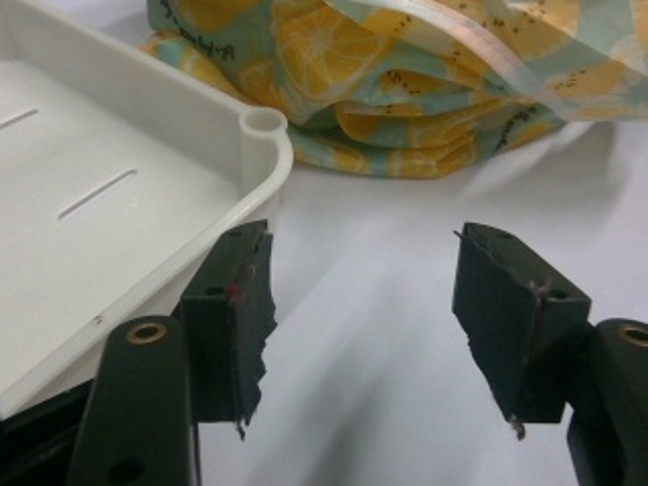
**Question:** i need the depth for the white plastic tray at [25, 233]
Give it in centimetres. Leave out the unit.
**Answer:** 15.7

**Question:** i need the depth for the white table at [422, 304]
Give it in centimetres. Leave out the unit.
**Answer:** 15.7

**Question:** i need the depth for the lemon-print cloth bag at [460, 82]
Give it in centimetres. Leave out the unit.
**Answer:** 14.7

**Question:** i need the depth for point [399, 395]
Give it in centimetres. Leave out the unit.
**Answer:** 13.5

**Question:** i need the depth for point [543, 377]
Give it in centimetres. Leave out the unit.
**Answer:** 7.5

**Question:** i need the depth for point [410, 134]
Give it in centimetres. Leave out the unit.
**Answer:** 18.4

